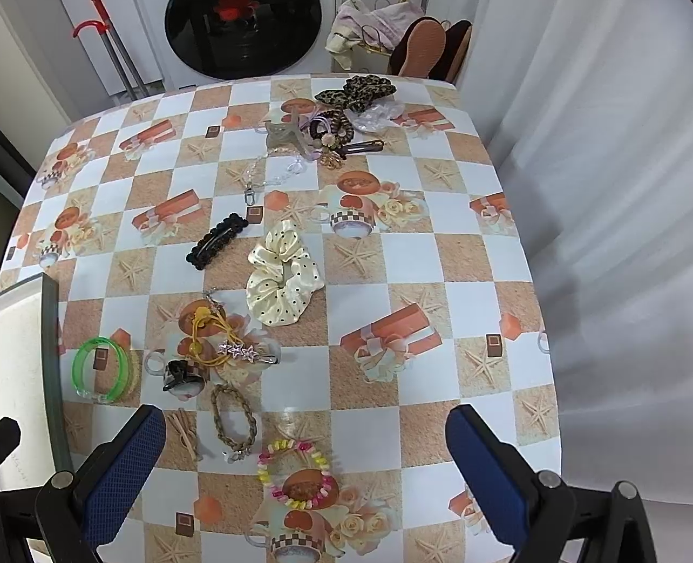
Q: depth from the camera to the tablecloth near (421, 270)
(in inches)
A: About 14.5 inches from the camera.
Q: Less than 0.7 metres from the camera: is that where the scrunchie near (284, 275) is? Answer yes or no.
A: Yes.
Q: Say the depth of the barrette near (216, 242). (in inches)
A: About 13.9 inches from the camera.
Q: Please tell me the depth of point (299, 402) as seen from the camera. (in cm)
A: The depth is 29.9 centimetres.
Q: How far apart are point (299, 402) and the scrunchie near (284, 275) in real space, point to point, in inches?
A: It's about 5.1 inches.
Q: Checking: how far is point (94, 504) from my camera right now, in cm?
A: I'd estimate 4.9 centimetres.
